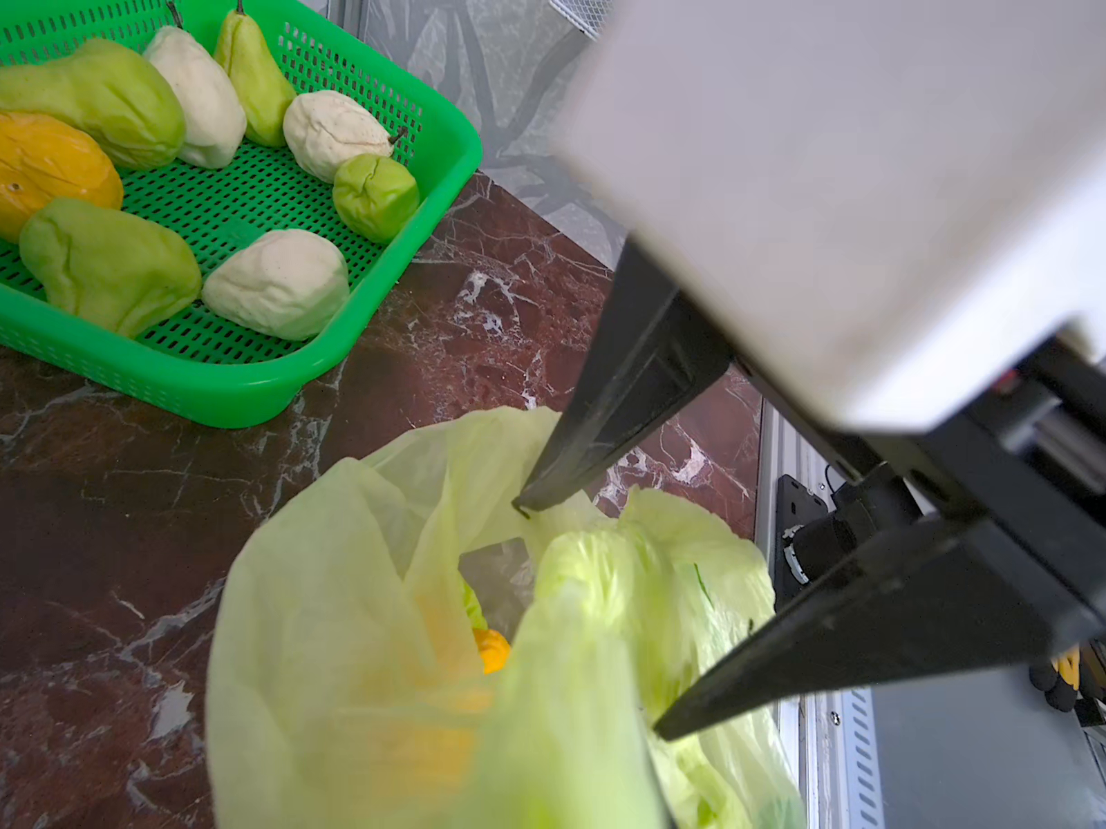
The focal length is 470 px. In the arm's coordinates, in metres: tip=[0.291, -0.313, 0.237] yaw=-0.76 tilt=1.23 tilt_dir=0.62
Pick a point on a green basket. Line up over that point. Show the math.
Green basket: pixel (225, 375)
Going straight down, the gripper lands at: (396, 778)
Error right in the picture ≈ -0.130 m
Error up in the picture ≈ 0.133 m
Picture right, in the arm's axes = (cos(yaw), sin(yaw)) = (cos(-0.76), sin(-0.76)) = (0.725, -0.689)
Picture up, in the arm's axes = (-sin(yaw), cos(yaw)) = (0.689, 0.725)
Move = error right * picture right + error up * picture up = -0.130 * (0.725, -0.689) + 0.133 * (0.689, 0.725) = (-0.003, 0.186) m
New position = tip + move = (0.291, -0.313) + (-0.003, 0.186) = (0.288, -0.127) m
Distance to move = sqrt((-0.003)^2 + 0.186^2) = 0.186 m
Lined up before the move (within 0.02 m)? 0.186 >= 0.02, so no
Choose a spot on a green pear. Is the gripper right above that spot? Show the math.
Green pear: pixel (101, 88)
Going straight down, the gripper lands at: (396, 778)
Error right in the picture ≈ -0.272 m
Error up in the picture ≈ 0.307 m
Picture right, in the arm's axes = (cos(yaw), sin(yaw)) = (cos(-0.76), sin(-0.76)) = (0.725, -0.689)
Picture up, in the arm's axes = (-sin(yaw), cos(yaw)) = (0.689, 0.725)
Move = error right * picture right + error up * picture up = -0.272 * (0.725, -0.689) + 0.307 * (0.689, 0.725) = (0.014, 0.410) m
New position = tip + move = (0.291, -0.313) + (0.014, 0.410) = (0.305, 0.097) m
Distance to move = sqrt(0.014^2 + 0.410^2) = 0.410 m
Lined up (within 0.02 m)? 0.410 >= 0.02, so no
